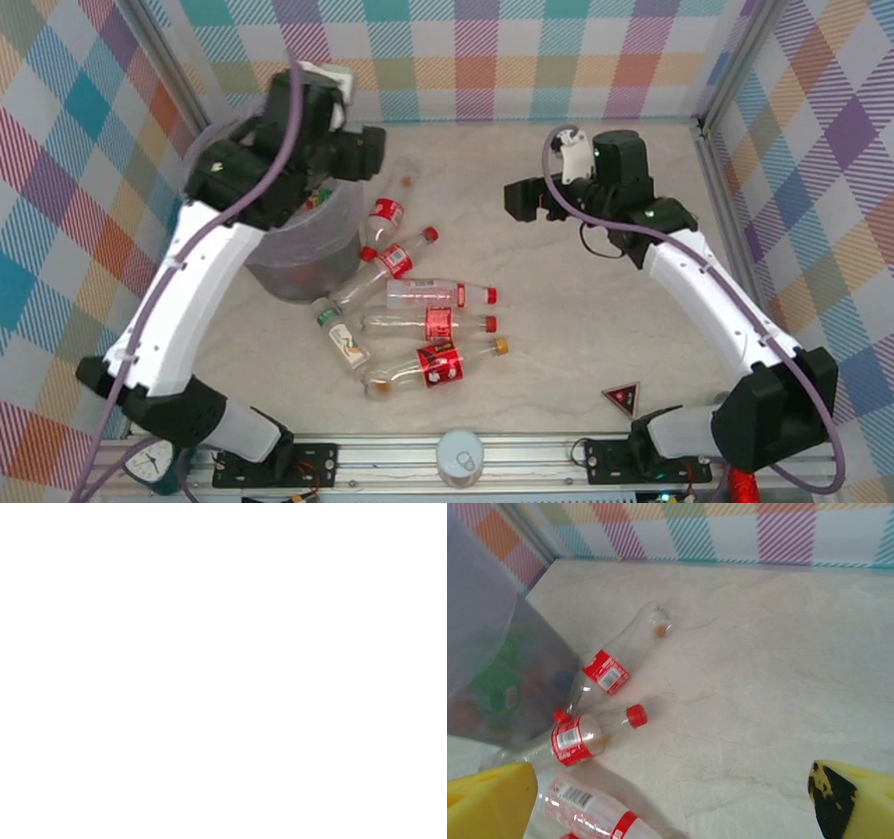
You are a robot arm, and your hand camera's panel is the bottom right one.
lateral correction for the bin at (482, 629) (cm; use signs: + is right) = -20.4
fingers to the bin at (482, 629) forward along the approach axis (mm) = 217
